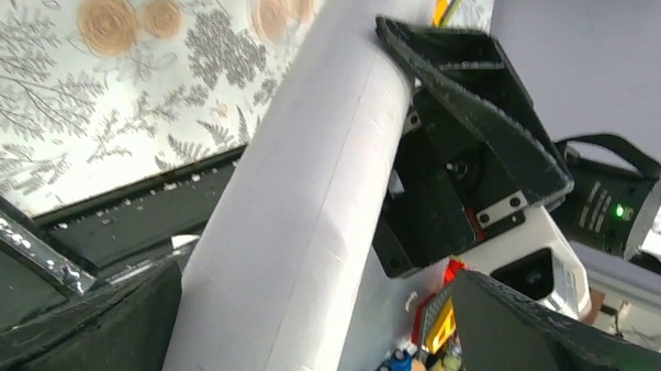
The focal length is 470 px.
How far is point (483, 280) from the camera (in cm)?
12.8
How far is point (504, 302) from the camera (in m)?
0.110
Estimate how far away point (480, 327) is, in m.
0.125
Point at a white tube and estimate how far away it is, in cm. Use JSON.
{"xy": [273, 270], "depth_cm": 14.4}
